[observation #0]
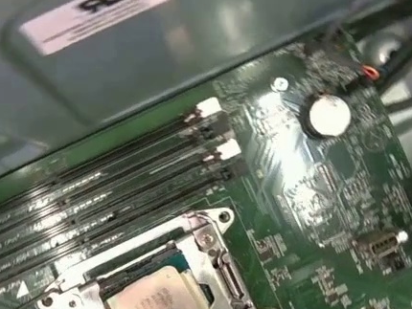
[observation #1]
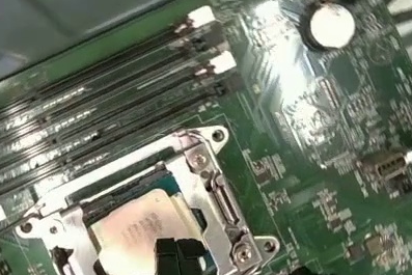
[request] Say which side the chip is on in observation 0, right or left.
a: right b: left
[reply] b
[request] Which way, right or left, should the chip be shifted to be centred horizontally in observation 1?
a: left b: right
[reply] b
